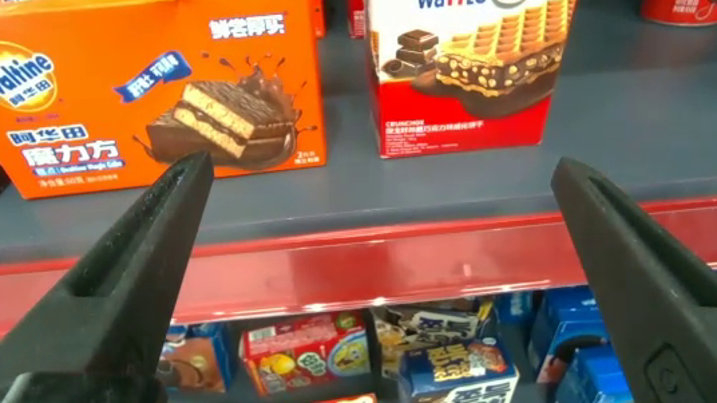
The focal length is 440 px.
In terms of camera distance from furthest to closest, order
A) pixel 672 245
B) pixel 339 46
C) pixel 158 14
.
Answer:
pixel 339 46
pixel 158 14
pixel 672 245

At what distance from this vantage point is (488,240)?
0.726 ft

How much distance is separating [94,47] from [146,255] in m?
0.157

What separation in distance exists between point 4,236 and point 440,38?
0.239 m

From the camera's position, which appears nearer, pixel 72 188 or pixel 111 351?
pixel 111 351

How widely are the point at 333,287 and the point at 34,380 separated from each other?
0.160m

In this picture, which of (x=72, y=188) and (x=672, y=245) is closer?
(x=672, y=245)

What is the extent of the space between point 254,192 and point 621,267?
0.182m

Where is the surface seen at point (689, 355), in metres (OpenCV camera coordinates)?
(0.056, 0.026, 0.078)

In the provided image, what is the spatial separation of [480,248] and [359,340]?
1.105 ft

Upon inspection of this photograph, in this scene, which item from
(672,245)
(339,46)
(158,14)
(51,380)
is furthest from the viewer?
(339,46)

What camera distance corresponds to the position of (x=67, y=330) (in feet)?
0.232

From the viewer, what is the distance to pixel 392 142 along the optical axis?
25.2 cm

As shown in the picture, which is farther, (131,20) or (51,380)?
(131,20)

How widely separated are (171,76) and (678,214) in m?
0.262

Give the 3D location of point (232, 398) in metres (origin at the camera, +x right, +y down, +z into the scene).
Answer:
(-0.156, 0.243, 0.548)

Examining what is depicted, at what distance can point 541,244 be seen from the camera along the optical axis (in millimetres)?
222

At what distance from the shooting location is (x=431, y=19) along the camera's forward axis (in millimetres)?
209

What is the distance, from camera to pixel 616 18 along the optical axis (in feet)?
1.391

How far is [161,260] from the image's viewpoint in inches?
3.66

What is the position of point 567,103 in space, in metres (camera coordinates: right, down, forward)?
(0.141, -0.066, 0.305)

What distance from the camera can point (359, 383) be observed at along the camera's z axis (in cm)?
55.4

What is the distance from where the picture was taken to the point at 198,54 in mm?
204
